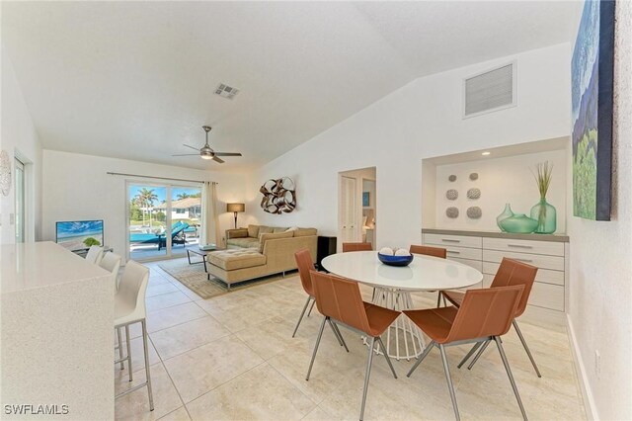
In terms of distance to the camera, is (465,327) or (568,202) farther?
(568,202)

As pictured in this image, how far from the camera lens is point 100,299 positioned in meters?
1.01

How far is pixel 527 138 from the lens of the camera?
2.73 meters

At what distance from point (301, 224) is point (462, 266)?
3.94 m

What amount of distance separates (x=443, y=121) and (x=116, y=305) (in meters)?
4.04

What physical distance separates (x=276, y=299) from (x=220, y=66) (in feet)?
10.0

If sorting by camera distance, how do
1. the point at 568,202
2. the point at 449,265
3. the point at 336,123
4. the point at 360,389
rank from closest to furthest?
1. the point at 360,389
2. the point at 449,265
3. the point at 568,202
4. the point at 336,123

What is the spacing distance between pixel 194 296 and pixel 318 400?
8.45ft

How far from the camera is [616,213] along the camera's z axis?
3.51 feet

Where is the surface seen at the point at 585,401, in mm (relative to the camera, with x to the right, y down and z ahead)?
(1713, 1217, 1527)

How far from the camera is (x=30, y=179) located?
12.0 ft

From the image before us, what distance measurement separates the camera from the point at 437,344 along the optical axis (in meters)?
1.46

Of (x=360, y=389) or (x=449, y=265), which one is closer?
(x=360, y=389)

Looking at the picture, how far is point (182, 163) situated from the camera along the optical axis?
20.0 ft

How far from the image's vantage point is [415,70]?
3359 mm

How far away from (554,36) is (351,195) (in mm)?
3579

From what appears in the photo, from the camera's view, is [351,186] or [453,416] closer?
[453,416]

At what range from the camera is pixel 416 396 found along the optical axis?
1.62 meters

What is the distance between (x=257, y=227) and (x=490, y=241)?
531cm

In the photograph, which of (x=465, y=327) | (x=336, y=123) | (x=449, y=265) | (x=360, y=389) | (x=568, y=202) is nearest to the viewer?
(x=465, y=327)

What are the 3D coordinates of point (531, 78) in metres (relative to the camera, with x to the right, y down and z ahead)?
(2.42, -1.48, 2.69)

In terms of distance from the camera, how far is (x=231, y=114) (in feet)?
13.0

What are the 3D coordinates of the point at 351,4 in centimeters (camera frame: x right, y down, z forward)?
(34, -197, 229)
